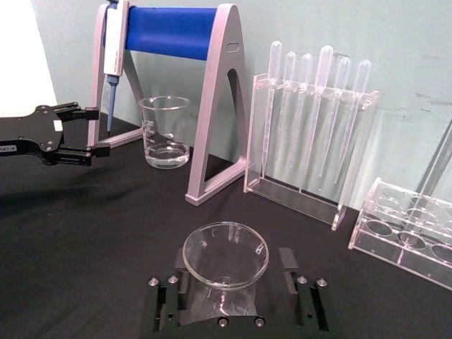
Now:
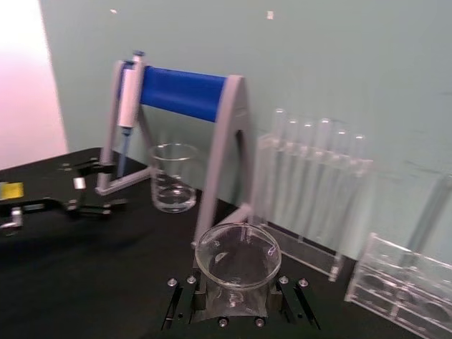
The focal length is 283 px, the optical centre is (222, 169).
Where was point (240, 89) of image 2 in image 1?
[232, 20]
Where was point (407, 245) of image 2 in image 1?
[416, 187]
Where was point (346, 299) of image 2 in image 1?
[349, 247]
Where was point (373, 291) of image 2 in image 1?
[377, 235]
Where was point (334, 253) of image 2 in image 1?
[337, 204]
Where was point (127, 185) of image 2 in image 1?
[117, 145]
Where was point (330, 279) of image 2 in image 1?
[332, 228]
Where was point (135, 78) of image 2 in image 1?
[119, 18]
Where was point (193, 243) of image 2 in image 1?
[187, 195]
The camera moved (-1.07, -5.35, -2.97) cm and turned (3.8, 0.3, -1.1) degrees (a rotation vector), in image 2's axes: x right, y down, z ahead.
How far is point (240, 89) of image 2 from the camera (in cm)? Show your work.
Same point in image 1: (232, 20)
Lens distortion: small
With the camera's turn undone = (232, 20) rotated by (-3.8, -0.3, 1.1) degrees = (233, 43)
Disparity in y = 43 − 89 = -46 px
Pixels from centre = 43 − 169 = -126 px
Depth = (focal length × move down − pixels from centre × move ahead) ÷ disparity = (283 × (-5.35) − (-126) × (-2.97)) ÷ (-46) = (-1514.05 − 374.22) ÷ (-46) = -1888.27 ÷ (-46) = 41.0 cm
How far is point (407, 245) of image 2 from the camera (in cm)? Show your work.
Same point in image 1: (416, 187)
Lens distortion: small
With the camera's turn undone = (416, 187) rotated by (-3.8, -0.3, 1.1) degrees = (415, 210)
Disparity in y = 210 − 245 = -35 px
Pixels from centre = 210 − 169 = 41 px
Depth = (focal length × move down − pixels from centre × move ahead) ÷ disparity = (283 × (-5.35) − 41 × (-2.97)) ÷ (-35) = (-1514.05 − (-121.77)) ÷ (-35) = -1392.28 ÷ (-35) = 39.8 cm
